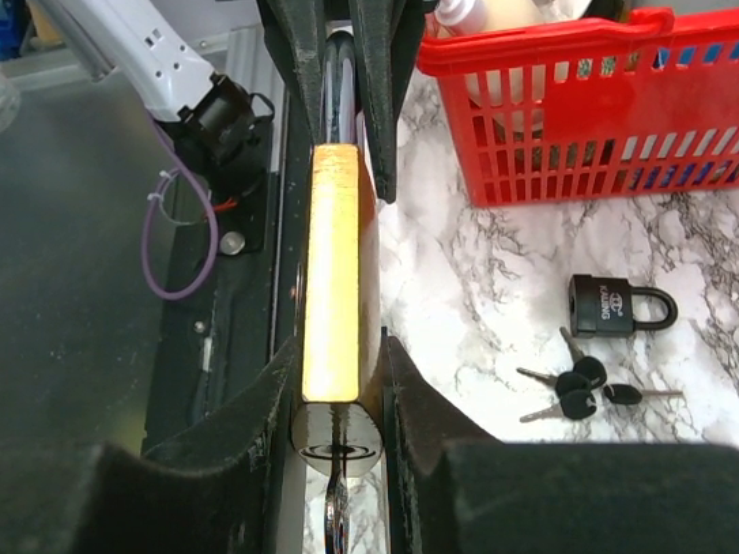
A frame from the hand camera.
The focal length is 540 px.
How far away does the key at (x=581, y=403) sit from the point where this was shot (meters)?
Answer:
0.444 meters.
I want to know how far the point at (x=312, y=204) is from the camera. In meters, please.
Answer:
0.098 meters.
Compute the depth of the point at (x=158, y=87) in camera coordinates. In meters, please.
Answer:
0.485 meters.
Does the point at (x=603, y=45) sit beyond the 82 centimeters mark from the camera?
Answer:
No.
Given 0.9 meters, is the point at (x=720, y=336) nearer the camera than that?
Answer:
Yes.
